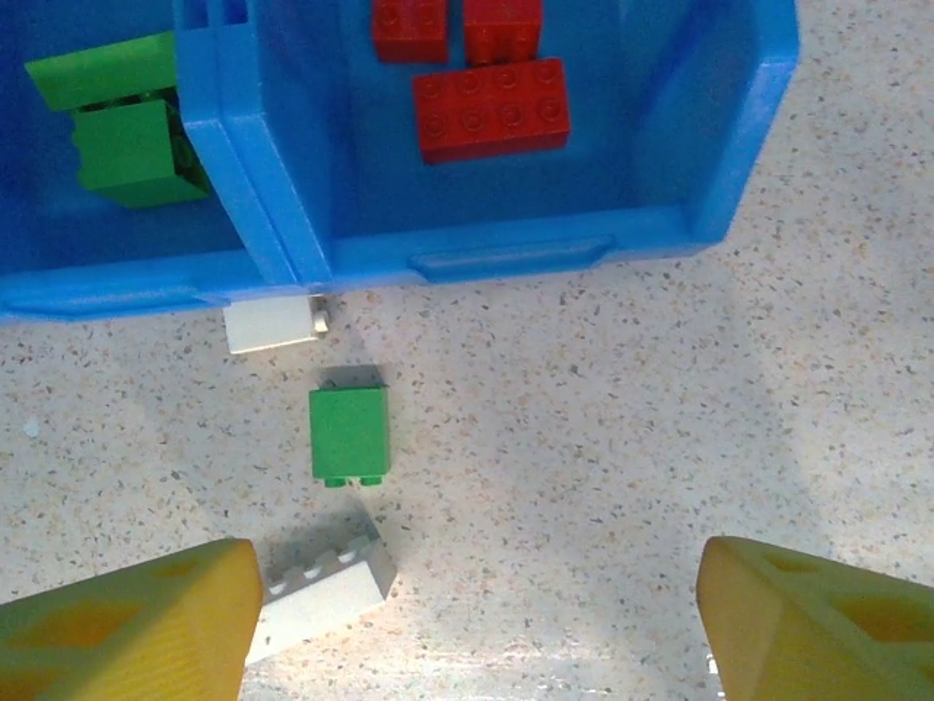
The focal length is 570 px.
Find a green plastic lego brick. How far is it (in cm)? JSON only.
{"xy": [348, 416], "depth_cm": 24.5}
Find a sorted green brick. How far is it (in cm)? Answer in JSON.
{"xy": [140, 164], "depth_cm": 23.0}
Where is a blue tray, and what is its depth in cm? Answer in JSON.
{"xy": [299, 124], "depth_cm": 18.1}
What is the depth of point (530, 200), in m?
0.256
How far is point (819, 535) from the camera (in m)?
0.252
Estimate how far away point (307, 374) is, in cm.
26.2
